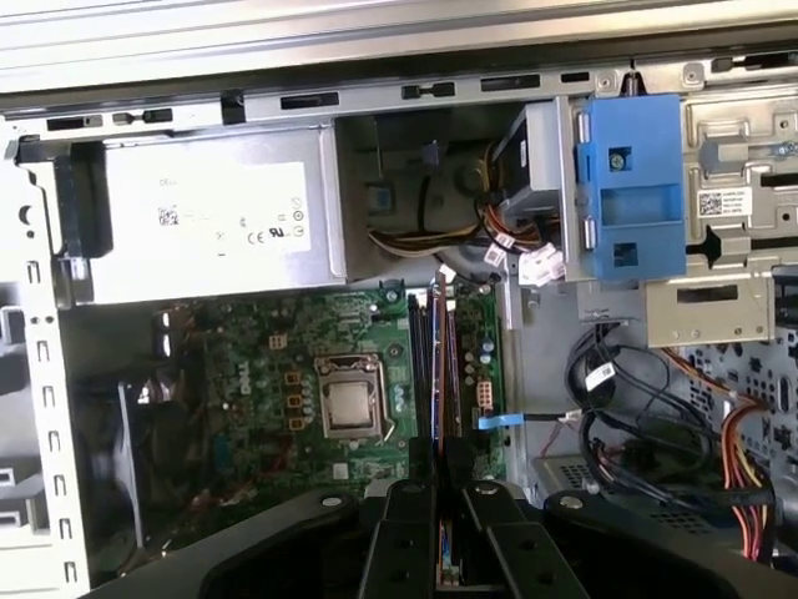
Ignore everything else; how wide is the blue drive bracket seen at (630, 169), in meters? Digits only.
0.04

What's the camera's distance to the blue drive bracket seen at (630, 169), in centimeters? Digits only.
22

